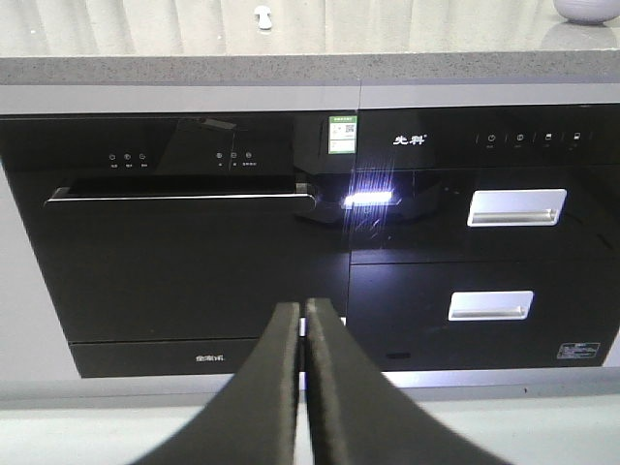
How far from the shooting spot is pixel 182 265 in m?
0.900

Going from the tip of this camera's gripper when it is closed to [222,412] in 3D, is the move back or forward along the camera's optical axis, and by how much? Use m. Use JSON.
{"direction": "back", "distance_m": 0.048}

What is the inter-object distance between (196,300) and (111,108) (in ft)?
1.318

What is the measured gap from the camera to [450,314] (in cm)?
99.0

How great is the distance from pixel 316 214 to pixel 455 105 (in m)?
0.291

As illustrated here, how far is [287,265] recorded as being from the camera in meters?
0.910

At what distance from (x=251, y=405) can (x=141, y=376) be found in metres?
1.099

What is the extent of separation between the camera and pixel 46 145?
76.8cm

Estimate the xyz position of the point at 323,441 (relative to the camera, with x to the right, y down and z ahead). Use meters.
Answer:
(0.004, 0.040, 0.085)

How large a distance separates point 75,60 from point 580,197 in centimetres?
84.5

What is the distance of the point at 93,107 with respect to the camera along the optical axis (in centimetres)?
73.7

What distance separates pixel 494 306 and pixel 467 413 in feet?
0.983

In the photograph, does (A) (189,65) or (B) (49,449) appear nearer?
(A) (189,65)

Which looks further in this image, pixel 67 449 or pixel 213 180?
pixel 67 449

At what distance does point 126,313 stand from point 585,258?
89.0 cm

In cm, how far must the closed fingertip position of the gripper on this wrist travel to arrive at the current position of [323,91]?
65.1

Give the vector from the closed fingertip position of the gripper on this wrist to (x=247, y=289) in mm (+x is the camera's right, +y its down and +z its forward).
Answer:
(-99, 120, 818)

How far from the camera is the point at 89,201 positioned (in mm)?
797

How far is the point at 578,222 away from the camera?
0.870 meters

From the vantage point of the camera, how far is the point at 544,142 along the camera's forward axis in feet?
2.582

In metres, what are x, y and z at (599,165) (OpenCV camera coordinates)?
(0.502, -0.079, 0.809)

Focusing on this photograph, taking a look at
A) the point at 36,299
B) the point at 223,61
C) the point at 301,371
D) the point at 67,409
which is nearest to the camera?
the point at 301,371

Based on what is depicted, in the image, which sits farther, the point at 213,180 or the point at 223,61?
the point at 213,180

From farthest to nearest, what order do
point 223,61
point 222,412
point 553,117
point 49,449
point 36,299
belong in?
point 49,449 → point 36,299 → point 553,117 → point 223,61 → point 222,412

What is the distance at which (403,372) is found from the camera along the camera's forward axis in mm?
1089

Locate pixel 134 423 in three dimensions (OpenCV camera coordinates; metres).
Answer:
(-0.368, 0.476, 1.093)

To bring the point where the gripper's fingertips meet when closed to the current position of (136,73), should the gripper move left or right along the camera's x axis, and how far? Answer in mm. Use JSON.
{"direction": "left", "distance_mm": 236}
